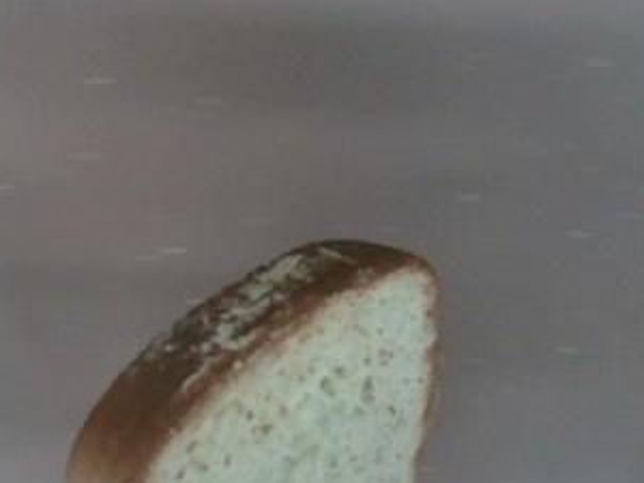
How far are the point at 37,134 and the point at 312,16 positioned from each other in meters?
0.113

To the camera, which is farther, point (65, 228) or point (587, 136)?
point (587, 136)

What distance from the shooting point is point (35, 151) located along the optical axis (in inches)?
12.25

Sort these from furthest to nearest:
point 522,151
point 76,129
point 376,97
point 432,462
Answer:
point 432,462
point 522,151
point 376,97
point 76,129

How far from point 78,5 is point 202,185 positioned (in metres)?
0.084

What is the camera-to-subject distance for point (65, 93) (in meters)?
0.305

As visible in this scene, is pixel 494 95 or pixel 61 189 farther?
pixel 494 95

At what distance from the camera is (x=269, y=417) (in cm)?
16.0

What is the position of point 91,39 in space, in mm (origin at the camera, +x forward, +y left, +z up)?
(300, 85, 74)

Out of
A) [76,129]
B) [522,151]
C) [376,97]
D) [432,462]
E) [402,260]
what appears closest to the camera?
[402,260]

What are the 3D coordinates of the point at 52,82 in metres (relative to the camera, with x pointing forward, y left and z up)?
(0.302, 0.100, 0.059)

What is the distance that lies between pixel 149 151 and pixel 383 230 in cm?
10.6

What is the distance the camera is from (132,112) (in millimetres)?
315

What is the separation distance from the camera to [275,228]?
0.351 metres

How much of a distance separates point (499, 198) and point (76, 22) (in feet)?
0.621

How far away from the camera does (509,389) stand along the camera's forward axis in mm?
418

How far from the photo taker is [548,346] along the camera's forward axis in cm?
41.2

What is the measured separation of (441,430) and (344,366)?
0.849 ft

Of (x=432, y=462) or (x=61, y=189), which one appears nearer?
(x=61, y=189)

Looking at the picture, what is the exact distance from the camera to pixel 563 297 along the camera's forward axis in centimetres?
40.2

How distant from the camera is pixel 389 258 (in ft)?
0.597

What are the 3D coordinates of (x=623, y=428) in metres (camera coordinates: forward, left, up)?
(0.447, -0.152, -0.096)

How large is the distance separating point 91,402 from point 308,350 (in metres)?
0.231
